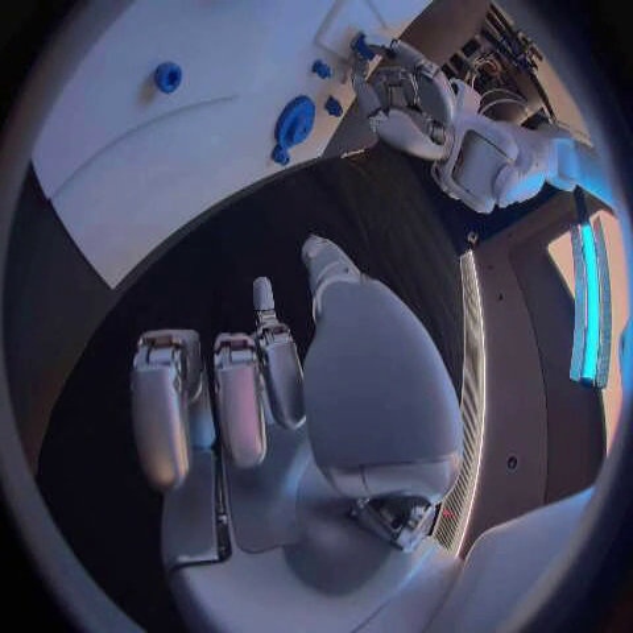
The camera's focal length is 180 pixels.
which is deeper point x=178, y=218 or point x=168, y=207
point x=178, y=218

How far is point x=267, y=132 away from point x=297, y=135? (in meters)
roughly 0.038 meters

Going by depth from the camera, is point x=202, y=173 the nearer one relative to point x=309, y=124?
yes

